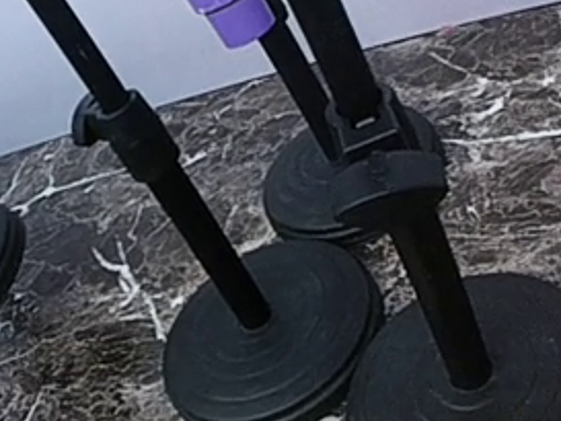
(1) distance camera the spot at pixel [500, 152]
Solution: 37 cm
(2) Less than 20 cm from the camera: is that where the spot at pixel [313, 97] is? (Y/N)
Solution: N
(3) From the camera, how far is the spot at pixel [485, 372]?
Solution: 25 cm
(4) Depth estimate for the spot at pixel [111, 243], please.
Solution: 48 cm
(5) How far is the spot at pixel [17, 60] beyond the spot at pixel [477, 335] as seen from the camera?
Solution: 41 cm
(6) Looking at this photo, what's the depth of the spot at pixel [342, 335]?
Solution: 31 cm
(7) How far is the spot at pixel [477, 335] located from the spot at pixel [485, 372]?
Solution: 2 cm
